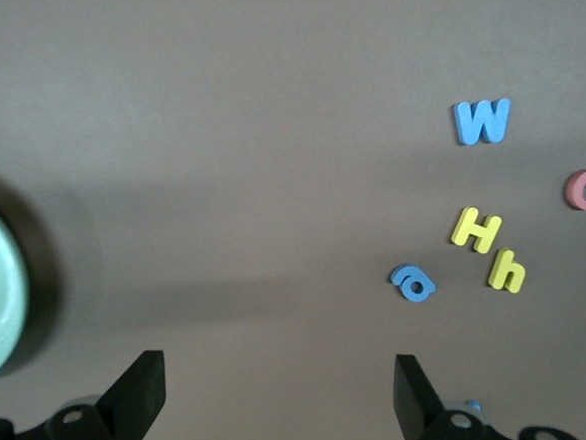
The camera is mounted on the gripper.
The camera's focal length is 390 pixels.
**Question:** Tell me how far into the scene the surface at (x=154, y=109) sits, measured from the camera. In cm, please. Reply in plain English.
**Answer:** Roughly 29.6 cm.

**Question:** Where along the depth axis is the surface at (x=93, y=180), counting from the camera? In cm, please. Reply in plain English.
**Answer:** 30.7 cm.

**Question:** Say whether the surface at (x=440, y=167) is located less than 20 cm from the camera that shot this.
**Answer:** No.

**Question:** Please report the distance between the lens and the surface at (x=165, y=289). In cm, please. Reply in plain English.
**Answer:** Maybe 32.4 cm.

